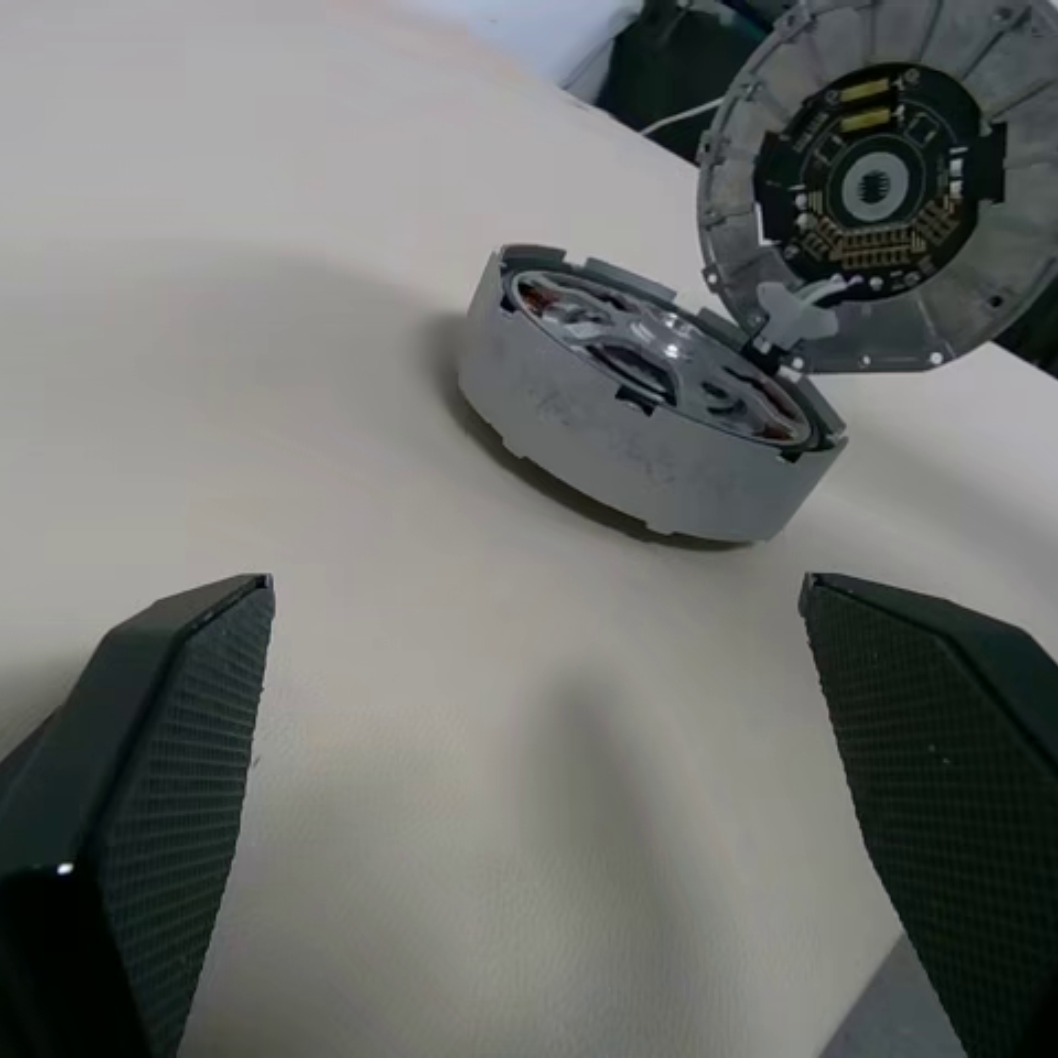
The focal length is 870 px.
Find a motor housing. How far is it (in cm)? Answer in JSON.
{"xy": [622, 452], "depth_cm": 18.9}
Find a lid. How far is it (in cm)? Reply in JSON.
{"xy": [898, 186], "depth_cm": 19.0}
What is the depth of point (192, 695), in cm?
7.4
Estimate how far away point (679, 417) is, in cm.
18.2
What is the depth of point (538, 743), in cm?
14.1
